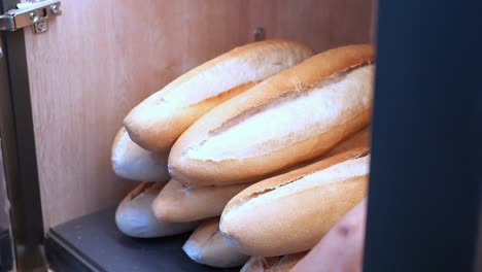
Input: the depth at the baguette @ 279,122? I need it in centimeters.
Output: Roughly 116.4cm
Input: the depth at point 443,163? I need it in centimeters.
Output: Roughly 70.4cm
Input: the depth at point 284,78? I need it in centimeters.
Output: Roughly 121.3cm
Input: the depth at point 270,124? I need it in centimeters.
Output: Roughly 116.2cm
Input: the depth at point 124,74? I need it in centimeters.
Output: Roughly 135.5cm
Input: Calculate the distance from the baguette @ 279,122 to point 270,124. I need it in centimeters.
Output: Roughly 1.1cm
